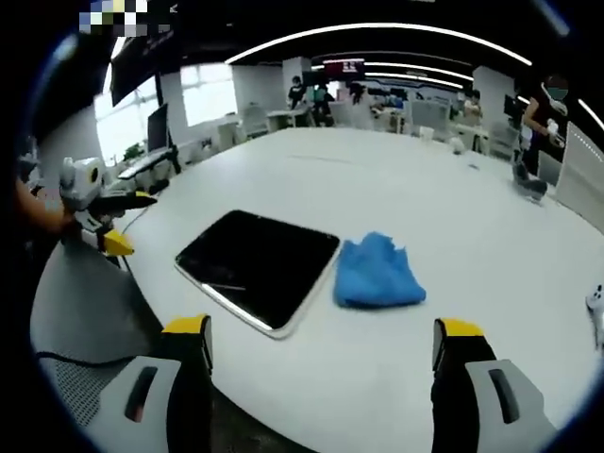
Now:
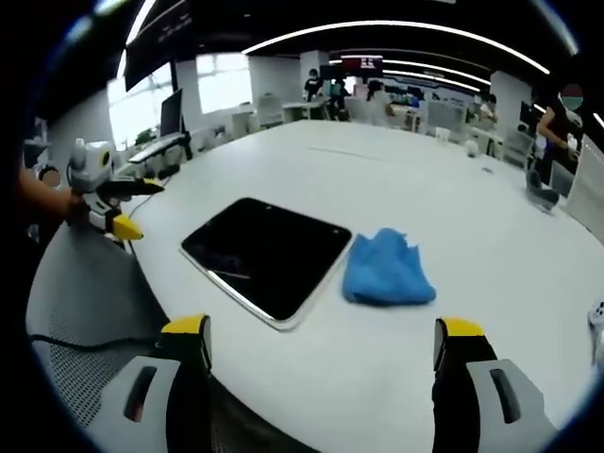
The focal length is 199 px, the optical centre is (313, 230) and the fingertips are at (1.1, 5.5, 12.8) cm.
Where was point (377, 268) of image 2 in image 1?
[367, 273]
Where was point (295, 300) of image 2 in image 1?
[289, 308]
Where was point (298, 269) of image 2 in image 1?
[290, 278]
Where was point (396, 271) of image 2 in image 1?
[385, 274]
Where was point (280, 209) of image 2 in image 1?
[270, 219]
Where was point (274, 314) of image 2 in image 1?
[269, 323]
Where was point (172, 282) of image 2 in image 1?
[168, 297]
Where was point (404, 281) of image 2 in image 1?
[393, 284]
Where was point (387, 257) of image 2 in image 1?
[376, 261]
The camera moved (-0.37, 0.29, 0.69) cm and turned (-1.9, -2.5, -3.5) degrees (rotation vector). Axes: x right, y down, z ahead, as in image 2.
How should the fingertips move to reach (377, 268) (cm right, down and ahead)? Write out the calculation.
Same point in image 1: (367, 273)
Lens distortion: small
Without the rotation = (367, 273) rotated by (1.9, 2.5, 3.5) degrees = (373, 270)
Disparity in x = 373 - 377 = -4 px, too small to triangulate
Estimated depth: about 19.8 cm
Right of the camera: about 6.7 cm
Down from the camera: about 4.0 cm
Offset = (right, down, depth) - fingertips = (6.7, 4.0, 19.8) - (1.1, 5.5, 12.8) = (5.6, -1.5, 7.0) cm
Between the fingers? no
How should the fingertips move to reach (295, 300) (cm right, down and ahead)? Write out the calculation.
Same point in image 1: (289, 308)
Lens distortion: small
Without the rotation = (289, 308) rotated by (1.9, 2.5, 3.5) degrees = (294, 299)
Disparity in x = 294 - 295 = -1 px, too small to triangulate
Estimated depth: about 19.2 cm
Right of the camera: about -1.8 cm
Down from the camera: about 7.1 cm
Offset = (right, down, depth) - fingertips = (-1.8, 7.1, 19.2) - (1.1, 5.5, 12.8) = (-2.9, 1.6, 6.4) cm
Between the fingers? no
